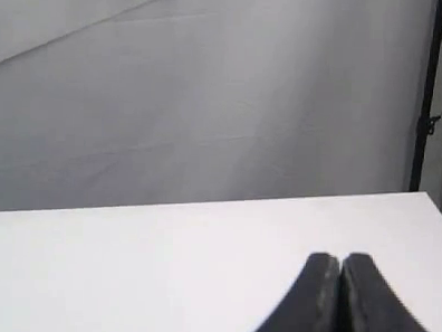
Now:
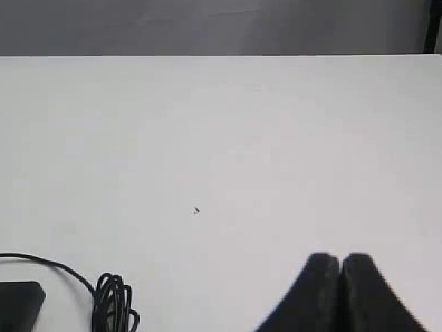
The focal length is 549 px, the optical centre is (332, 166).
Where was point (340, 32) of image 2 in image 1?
[331, 150]
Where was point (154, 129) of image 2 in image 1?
[148, 291]
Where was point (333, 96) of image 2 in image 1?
[322, 245]
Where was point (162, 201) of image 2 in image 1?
out of view
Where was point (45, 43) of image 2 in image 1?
[46, 172]
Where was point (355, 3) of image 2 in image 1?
[345, 124]
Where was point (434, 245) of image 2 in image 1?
out of view
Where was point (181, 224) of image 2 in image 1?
out of view
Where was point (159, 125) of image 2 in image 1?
[153, 287]
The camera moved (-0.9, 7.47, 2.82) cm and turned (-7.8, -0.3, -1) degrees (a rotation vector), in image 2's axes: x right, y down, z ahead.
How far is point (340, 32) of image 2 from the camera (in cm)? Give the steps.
Match in image 1: (331, 150)
Lens distortion: small
Corrected for the turn = (331, 150) rotated by (7.8, 0.3, 1) degrees = (335, 74)
Disparity in y = 74 - 32 = 42 px
Pixels from centre = 74 - 166 = -92 px
Depth = (focal length * move down - pixels from centre * move ahead) / disparity = (549 * 7.47 - (-92) * 2.82) / 42 = (4101.03 - (-259.44)) / 42 = 4360.47 / 42 = 103.8 cm
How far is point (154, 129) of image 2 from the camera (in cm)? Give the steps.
Match in image 1: (148, 291)
Lens distortion: small
Corrected for the turn = (148, 291) rotated by (7.8, 0.3, 1) degrees = (154, 211)
Disparity in y = 211 - 129 = 82 px
Pixels from centre = 211 - 166 = 45 px
Depth = (focal length * move down - pixels from centre * move ahead) / disparity = (549 * 7.47 - 45 * 2.82) / 82 = (4101.03 - 126.9) / 82 = 3974.13 / 82 = 48.5 cm
